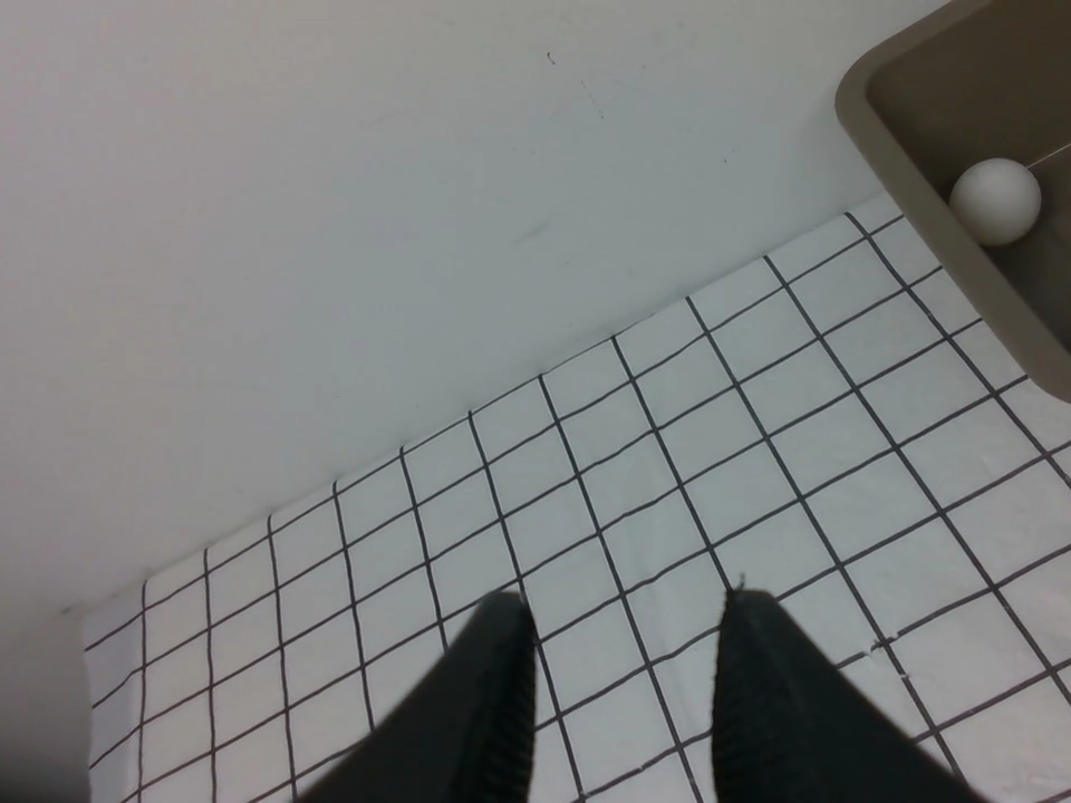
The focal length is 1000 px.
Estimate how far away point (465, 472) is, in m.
0.565
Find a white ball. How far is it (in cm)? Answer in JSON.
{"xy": [997, 187], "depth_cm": 46.5}
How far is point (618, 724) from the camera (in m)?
0.440
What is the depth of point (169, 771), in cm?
53.9
